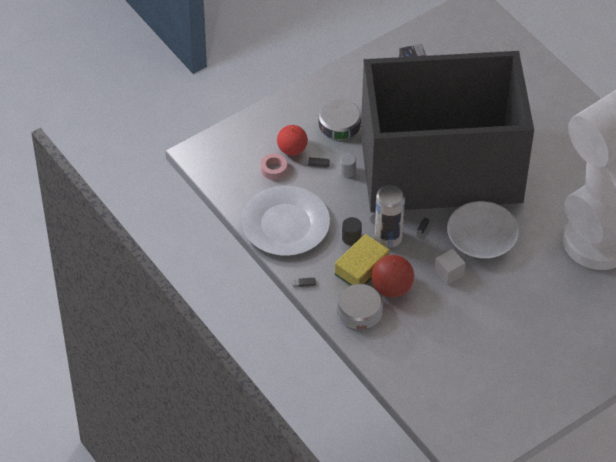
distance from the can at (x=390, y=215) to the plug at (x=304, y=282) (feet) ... 0.7
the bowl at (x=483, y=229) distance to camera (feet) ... 12.6
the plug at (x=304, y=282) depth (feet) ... 12.4
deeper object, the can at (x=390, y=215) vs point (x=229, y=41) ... point (x=229, y=41)
